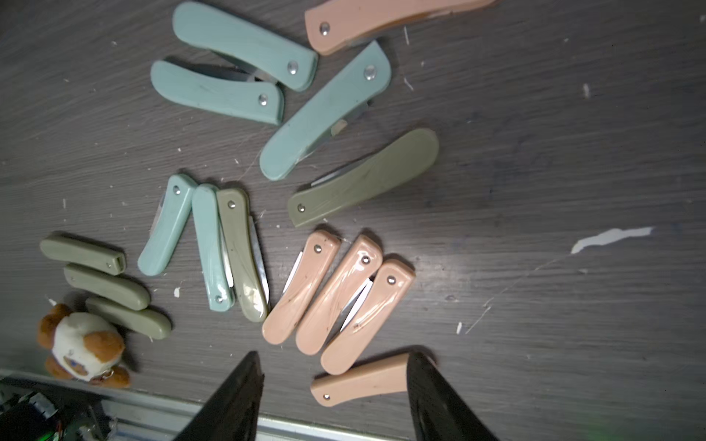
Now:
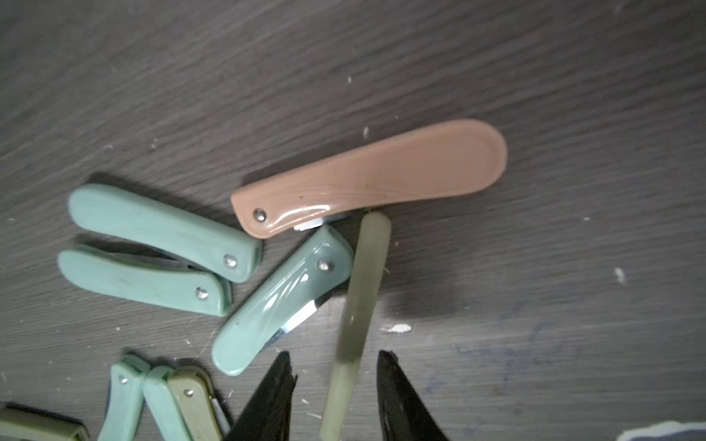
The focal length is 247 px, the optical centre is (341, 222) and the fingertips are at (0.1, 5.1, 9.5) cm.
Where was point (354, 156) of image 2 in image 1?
out of view
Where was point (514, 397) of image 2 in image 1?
[496, 208]
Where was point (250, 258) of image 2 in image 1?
[310, 67]
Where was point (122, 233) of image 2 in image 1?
[209, 45]
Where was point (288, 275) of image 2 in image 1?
[338, 84]
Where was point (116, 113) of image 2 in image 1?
out of view
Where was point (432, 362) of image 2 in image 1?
[435, 176]
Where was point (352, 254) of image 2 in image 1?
[391, 67]
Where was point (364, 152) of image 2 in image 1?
out of view
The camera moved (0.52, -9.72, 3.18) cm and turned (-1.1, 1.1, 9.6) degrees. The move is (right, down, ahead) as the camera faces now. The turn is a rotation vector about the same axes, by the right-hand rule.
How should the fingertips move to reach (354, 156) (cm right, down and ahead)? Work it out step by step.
Match in image 1: out of view, so can't triangulate
Depth ≈ 8.8 cm
Right of the camera = (x − centre x) × depth ÷ focal length = (354 − 341) × 8.8 ÷ 247 = 0.5 cm
Down from the camera = (y − centre y) × depth ÷ focal length = (156 − 222) × 8.8 ÷ 247 = -2.4 cm
Offset = (right, down, depth) − fingertips = (0.5, -2.4, 8.8) − (0.1, 5.1, 9.5) = (0.4, -7.5, -0.7) cm
Between the fingers? no
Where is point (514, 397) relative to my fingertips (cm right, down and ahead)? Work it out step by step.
Match in image 1: (496, 208)
Lens distortion: small
Without the rotation = (496, 208) rotated by (1.1, -1.1, -9.6) degrees = (485, 178)
Disparity in y = 178 − 397 = -219 px
Pixels from centre = 178 − 222 = -44 px
Depth = (focal length × move down − pixels from centre × move ahead) ÷ disparity = (247 × (-9.72) − (-44) × 3.18) ÷ (-219) = (-2400.84 − (-139.92)) ÷ (-219) = -2260.92 ÷ (-219) = 10.3 cm
Right of the camera ≈ 7.3 cm
Down from the camera ≈ 6.8 cm
Offset = (right, down, depth) − fingertips = (7.3, 6.8, 10.3) − (0.1, 5.1, 9.5) = (7.2, 1.7, 0.8) cm
Between the fingers? no
